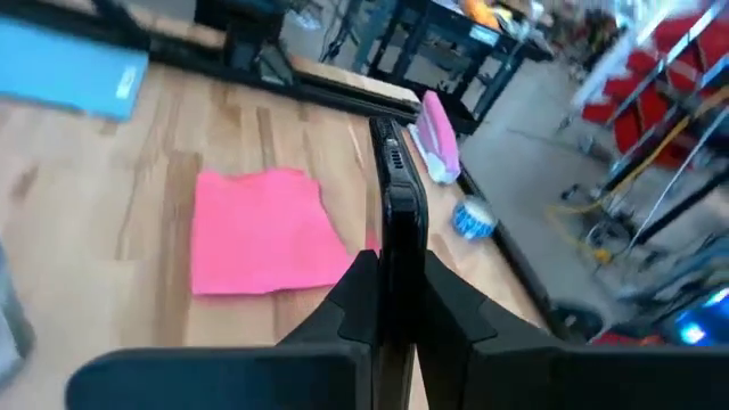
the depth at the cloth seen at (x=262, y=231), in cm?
I'd say 36.2 centimetres.

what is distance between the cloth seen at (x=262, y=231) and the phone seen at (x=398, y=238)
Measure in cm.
Approximately 29.6 centimetres.

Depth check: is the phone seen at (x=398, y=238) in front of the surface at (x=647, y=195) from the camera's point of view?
yes

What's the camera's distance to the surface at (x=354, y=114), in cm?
Roughly 69.4 centimetres.

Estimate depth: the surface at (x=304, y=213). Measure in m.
About 0.401 metres from the camera.

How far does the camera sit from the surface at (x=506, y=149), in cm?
I'd say 331.1 centimetres.

